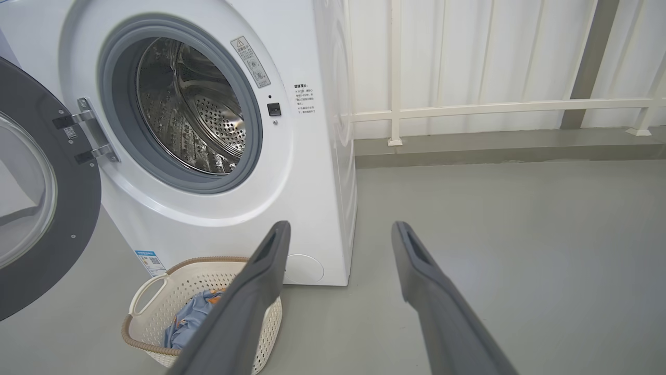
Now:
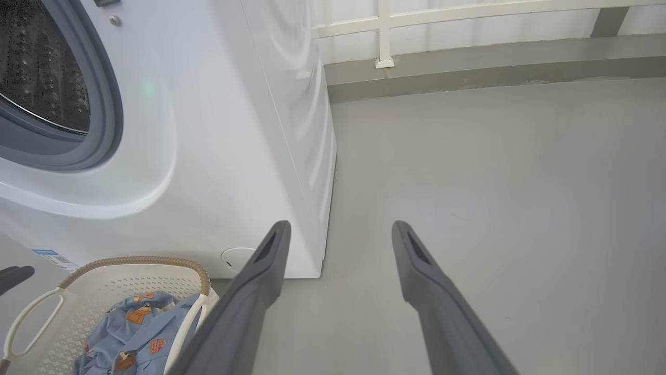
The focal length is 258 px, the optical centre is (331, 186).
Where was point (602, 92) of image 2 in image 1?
[568, 171]
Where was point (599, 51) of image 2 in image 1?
[565, 140]
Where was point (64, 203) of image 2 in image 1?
[187, 215]
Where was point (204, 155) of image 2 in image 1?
[298, 188]
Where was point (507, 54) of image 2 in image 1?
[491, 140]
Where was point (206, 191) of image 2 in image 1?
[291, 211]
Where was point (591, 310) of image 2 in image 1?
[543, 317]
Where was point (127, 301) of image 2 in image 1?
[204, 292]
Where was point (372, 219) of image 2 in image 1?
[385, 252]
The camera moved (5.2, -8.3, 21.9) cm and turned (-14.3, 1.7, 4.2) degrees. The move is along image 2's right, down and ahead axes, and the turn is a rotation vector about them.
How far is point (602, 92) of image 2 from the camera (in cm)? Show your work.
In image 1: (568, 171)
Lens distortion: too large to triangulate
Depth ≈ 80.4 cm
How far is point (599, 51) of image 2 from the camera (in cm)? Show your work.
In image 1: (565, 140)
Lens distortion: too large to triangulate
Depth ≈ 88.8 cm
